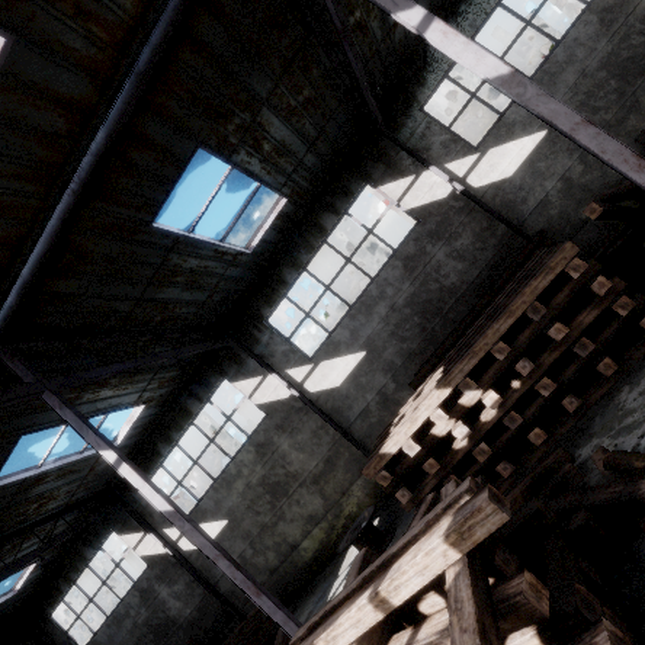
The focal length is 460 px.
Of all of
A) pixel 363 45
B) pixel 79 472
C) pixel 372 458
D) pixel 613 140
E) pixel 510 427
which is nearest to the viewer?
pixel 613 140

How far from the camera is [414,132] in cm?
1390

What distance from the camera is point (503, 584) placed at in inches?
135

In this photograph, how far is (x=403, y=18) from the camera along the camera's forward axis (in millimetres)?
6132

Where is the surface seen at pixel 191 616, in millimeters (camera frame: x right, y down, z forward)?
(-4977, 11149, 17163)

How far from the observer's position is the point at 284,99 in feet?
34.1

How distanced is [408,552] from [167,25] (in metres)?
7.64

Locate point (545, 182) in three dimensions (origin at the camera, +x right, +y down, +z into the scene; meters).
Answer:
(6.19, -3.87, 13.14)

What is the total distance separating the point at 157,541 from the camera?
17.0 m

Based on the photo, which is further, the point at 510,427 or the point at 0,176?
the point at 510,427

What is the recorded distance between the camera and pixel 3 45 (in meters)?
5.21

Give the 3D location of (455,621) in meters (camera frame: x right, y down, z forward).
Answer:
(0.90, 2.02, 3.08)

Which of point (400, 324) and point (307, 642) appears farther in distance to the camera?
point (400, 324)

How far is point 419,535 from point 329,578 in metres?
11.8

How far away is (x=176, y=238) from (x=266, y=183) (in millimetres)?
2891

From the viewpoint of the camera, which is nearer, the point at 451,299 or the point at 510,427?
the point at 510,427

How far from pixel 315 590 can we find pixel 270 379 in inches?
270

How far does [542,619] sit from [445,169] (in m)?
12.6

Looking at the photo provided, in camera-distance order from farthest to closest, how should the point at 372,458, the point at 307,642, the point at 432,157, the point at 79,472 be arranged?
the point at 79,472
the point at 432,157
the point at 372,458
the point at 307,642

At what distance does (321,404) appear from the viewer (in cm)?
1524

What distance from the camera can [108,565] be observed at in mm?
43078

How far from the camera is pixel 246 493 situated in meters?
16.2

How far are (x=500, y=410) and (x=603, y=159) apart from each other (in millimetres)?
4170
